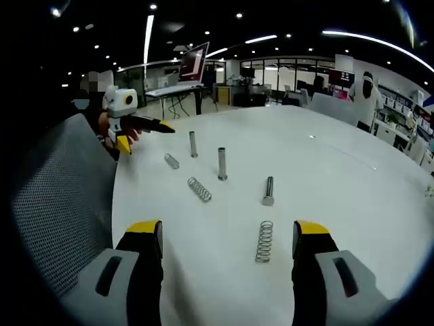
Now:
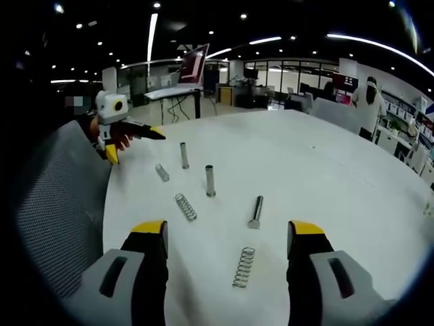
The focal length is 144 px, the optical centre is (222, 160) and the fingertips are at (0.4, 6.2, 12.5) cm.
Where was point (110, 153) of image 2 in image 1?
[122, 143]
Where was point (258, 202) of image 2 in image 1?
[269, 181]
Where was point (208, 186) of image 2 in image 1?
[220, 169]
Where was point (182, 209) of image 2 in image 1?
[195, 192]
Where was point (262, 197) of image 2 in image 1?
[272, 178]
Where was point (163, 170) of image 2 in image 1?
[173, 159]
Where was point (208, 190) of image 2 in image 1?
[220, 173]
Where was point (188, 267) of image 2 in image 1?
[204, 247]
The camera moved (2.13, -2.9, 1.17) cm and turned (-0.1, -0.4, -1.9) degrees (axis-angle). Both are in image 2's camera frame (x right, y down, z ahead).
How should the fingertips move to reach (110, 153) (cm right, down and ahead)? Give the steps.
Match in image 1: (122, 143)
Lens distortion: too large to triangulate
Depth by eye ~ 20.1 cm
Right of the camera ~ -20.3 cm
Down from the camera ~ -1.4 cm
Offset = (right, down, depth) - fingertips = (-20.3, -1.4, 20.1) - (0.4, 6.2, 12.5) = (-20.7, -7.6, 7.6) cm
Would the fingertips close on that exact spot? no
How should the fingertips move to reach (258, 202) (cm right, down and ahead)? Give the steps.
Match in image 1: (269, 181)
Lens distortion: small
Corrected for the turn = (269, 181) rotated by (0.1, 0.4, 1.9) degrees = (269, 182)
Shift in y = 182 - 202 = -20 px
Pixels from centre = 182 - 160 = 22 px
Depth = (focal length * move down - pixels from centre * move ahead) / shift = (144 * (-2.9) - 22 * 1.17) / (-20) = (-417.6 - 25.74) / (-20) = -443.34 / (-20) = 22.2 cm
Right of the camera ~ 5.8 cm
Down from the camera ~ 6.7 cm
Offset = (right, down, depth) - fingertips = (5.8, 6.7, 22.2) - (0.4, 6.2, 12.5) = (5.4, 0.5, 9.7) cm
Would the fingertips close on that exact spot? no
